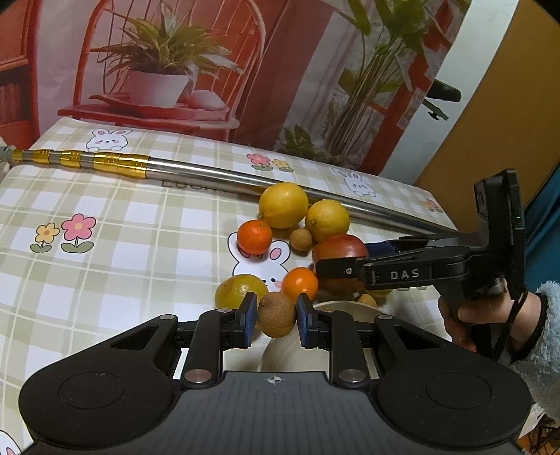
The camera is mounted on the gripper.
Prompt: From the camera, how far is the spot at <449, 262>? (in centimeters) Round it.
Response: 15

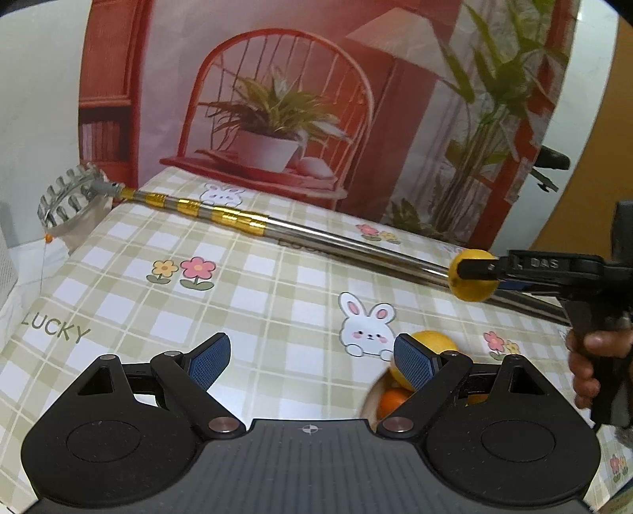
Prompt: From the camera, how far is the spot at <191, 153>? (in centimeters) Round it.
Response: 63

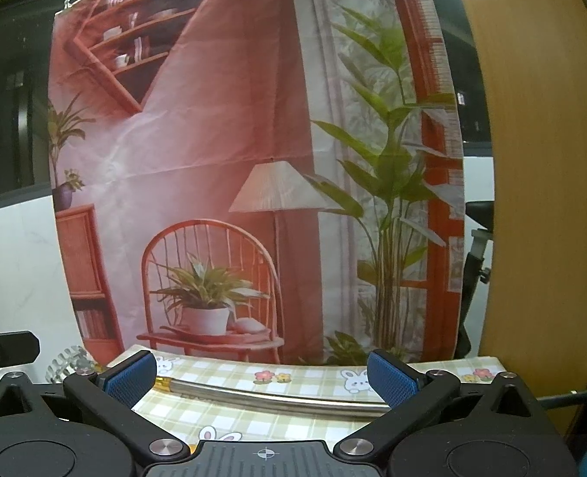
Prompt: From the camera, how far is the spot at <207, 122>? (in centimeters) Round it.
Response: 79

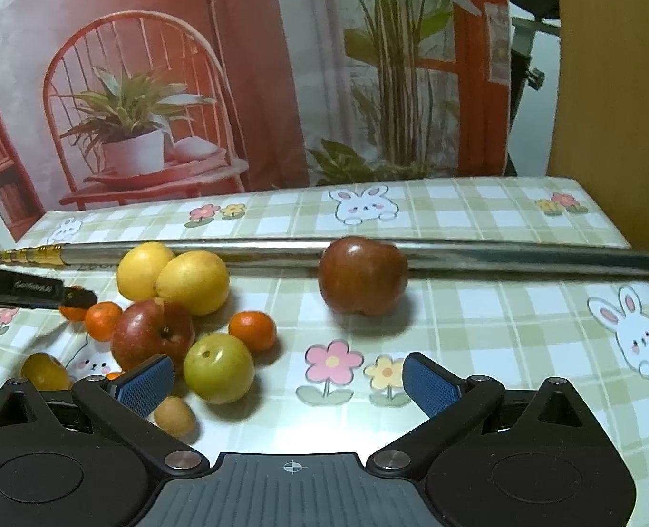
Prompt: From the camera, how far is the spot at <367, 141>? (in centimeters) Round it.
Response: 61

